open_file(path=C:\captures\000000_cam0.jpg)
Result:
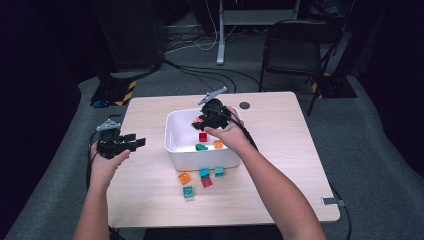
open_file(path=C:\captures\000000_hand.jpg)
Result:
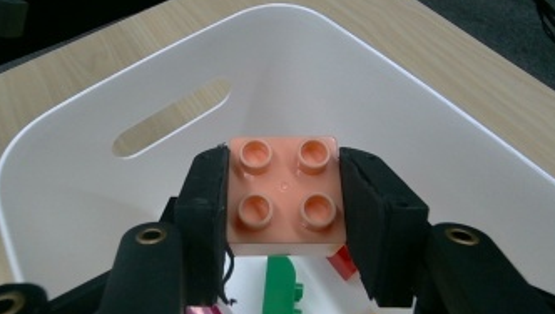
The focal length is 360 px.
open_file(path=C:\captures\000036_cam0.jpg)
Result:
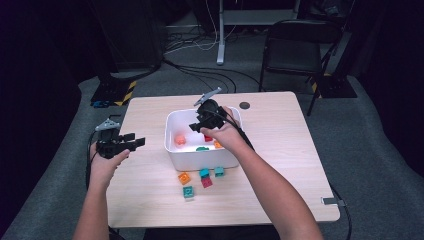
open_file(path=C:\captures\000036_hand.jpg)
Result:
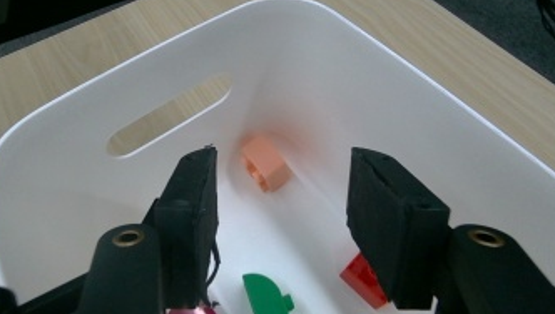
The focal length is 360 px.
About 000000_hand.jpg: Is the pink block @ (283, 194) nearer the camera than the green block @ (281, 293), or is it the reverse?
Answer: The pink block.
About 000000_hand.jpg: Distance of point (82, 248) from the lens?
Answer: 18.9 centimeters.
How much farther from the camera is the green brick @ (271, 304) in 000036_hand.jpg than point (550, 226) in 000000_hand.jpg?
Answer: 6.8 centimeters.
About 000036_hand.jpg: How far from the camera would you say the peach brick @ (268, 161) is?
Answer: 26.8 centimeters.
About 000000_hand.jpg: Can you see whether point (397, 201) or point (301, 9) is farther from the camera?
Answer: Point (301, 9).
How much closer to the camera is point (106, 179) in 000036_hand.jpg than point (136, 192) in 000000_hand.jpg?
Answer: 3.5 centimeters.
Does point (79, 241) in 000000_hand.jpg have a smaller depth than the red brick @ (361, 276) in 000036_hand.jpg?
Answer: Yes.
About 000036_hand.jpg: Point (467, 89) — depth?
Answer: 35.6 centimeters.
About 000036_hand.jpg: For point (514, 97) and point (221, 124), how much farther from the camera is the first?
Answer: 10.5 centimeters.
